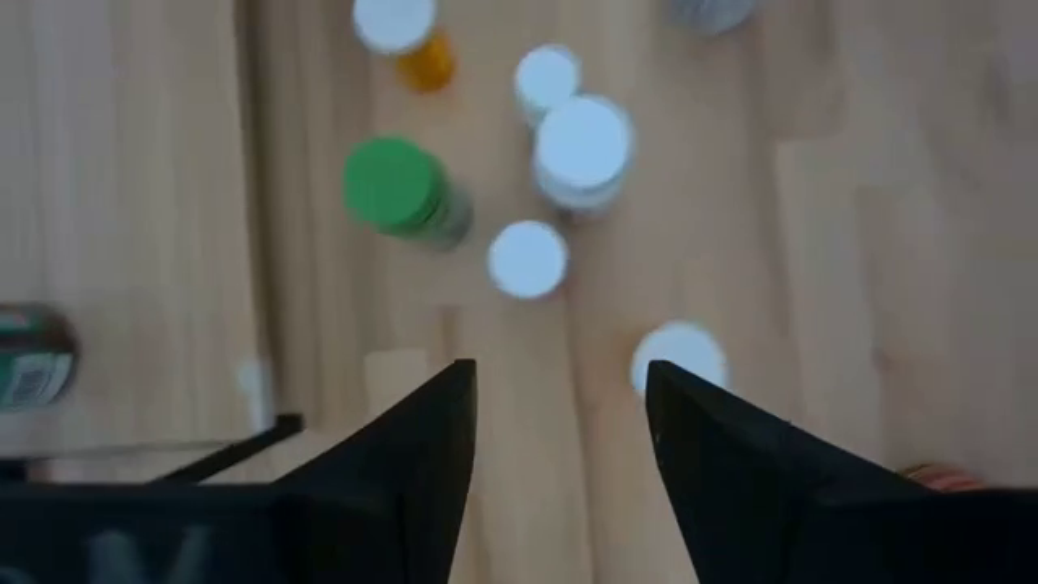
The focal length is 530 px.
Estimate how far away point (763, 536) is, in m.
0.066
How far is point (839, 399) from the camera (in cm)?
32.3
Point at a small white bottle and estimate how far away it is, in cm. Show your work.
Position in the image: (549, 65)
Opposite edges: (518, 102), (574, 55)
Size in the image = √((574 − 518)² + (102 − 55)²) = 73 px
Real size ≈ 3.8 cm
Depth = focal length × real size / size in the image = 530 × 3.8 / 73 = 27.6 cm
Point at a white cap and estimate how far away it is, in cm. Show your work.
Position in the image: (527, 258)
Opposite edges: (499, 289), (556, 232)
Size in the image = √((556 − 499)² + (289 − 232)²) = 81 px
Real size ≈ 4.0 cm
Depth = focal length × real size / size in the image = 530 × 4.0 / 81 = 26.2 cm
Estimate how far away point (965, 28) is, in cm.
32.2
